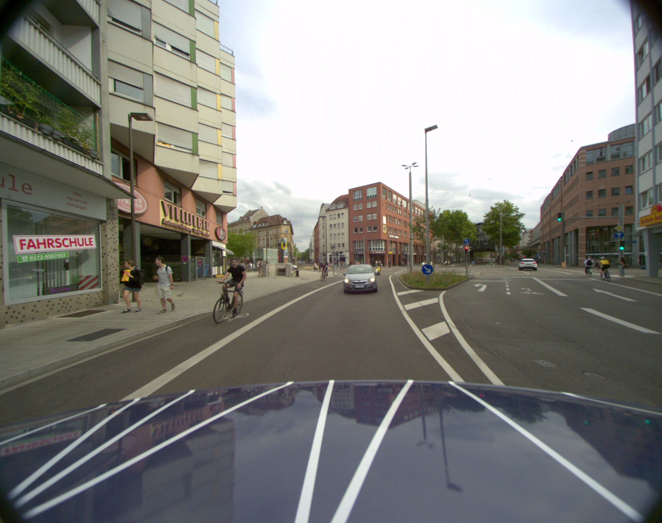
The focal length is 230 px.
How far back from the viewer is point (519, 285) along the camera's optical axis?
49.9 ft

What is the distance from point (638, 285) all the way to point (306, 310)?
2127cm

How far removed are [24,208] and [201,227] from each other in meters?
13.7

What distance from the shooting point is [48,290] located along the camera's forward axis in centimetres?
780

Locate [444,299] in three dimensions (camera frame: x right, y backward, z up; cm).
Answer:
(468, -970, -150)

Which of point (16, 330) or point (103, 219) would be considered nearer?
point (16, 330)

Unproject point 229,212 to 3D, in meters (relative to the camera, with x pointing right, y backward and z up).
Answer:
(-11.02, -25.07, 5.53)

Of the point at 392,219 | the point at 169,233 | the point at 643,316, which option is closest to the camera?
the point at 643,316

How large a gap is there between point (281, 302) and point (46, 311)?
267 inches

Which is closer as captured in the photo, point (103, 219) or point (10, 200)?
point (10, 200)

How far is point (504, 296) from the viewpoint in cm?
1061

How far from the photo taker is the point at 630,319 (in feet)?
21.1

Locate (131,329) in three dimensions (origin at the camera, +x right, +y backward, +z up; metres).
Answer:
(-5.19, -6.02, -1.68)

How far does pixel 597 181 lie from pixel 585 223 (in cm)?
691

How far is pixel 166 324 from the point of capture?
21.5ft

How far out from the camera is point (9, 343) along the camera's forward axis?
4.84 meters

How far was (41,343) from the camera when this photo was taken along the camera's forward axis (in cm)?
487

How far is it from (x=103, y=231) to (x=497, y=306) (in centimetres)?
1410

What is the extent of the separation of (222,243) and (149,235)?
25.4 feet

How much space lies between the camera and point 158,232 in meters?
15.4

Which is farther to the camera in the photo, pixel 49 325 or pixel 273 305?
pixel 273 305

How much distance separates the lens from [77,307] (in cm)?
709

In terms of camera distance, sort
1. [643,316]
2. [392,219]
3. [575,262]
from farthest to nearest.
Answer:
[392,219] → [575,262] → [643,316]
